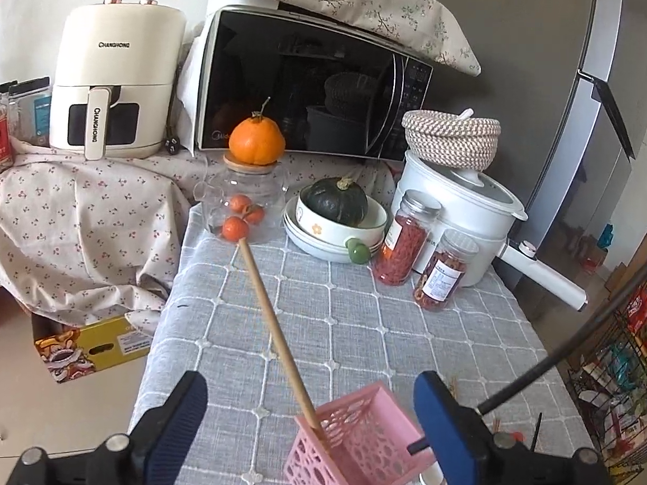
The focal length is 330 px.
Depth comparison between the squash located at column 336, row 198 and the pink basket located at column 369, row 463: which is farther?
I think the squash.
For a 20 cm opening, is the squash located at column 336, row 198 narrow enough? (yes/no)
Yes
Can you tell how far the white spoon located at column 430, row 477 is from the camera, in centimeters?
Roughly 26.8 cm from the viewpoint.
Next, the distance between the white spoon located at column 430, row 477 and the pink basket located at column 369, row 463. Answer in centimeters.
~7.5 cm
